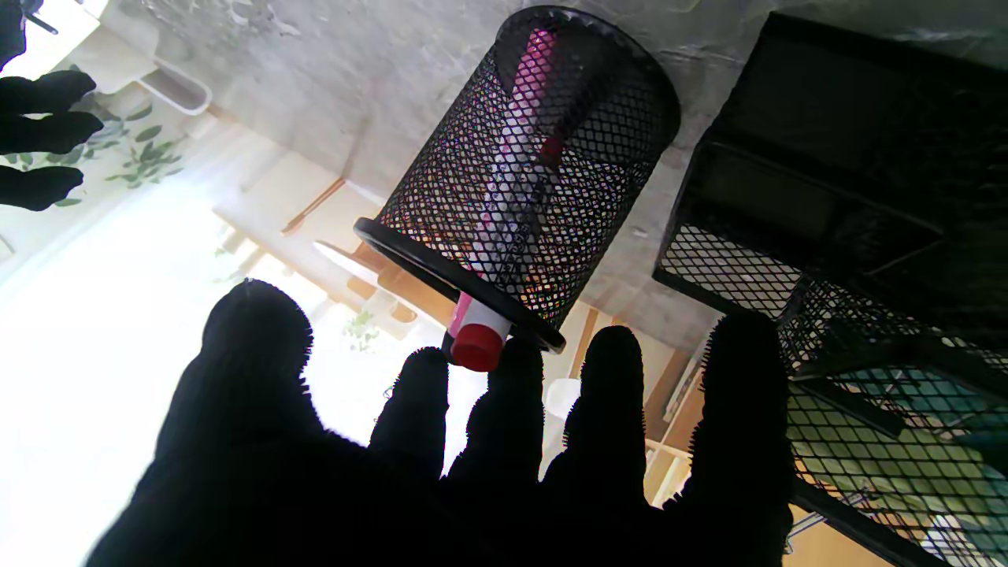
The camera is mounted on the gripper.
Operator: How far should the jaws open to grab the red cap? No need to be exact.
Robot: Maybe 13 millimeters.
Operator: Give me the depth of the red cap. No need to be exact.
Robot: Roughly 123 millimeters.
